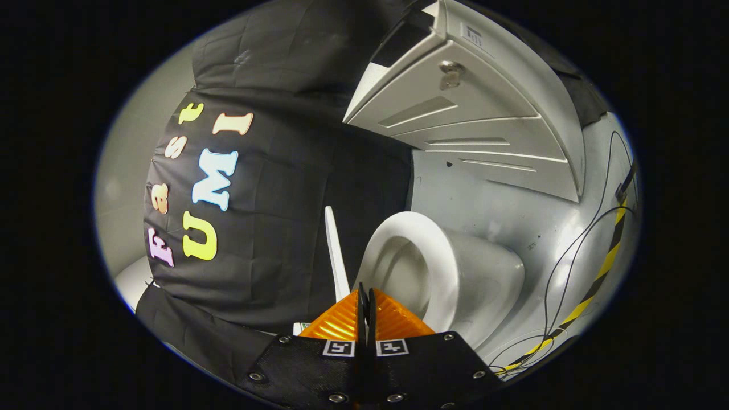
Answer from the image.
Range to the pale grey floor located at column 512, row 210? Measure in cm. 51.8 centimetres
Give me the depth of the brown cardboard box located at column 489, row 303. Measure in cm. Not found
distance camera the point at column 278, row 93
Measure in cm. 75.9 centimetres
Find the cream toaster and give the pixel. Not visible
